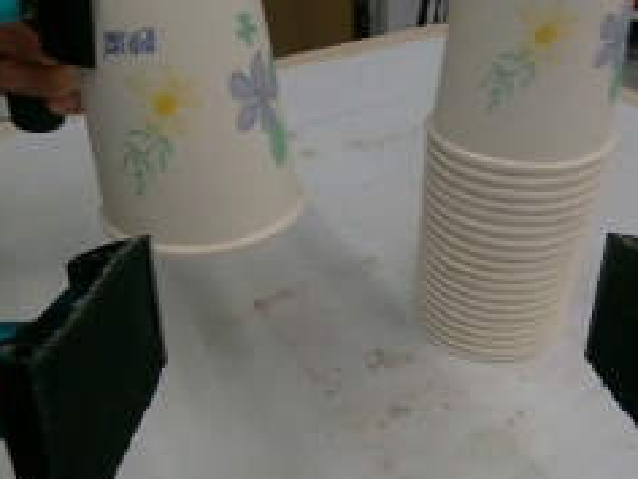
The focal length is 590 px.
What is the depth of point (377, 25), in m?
2.169
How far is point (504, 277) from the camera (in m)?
0.239
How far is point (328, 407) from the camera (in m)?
0.253
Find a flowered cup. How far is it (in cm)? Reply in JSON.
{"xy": [201, 188], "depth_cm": 16.7}
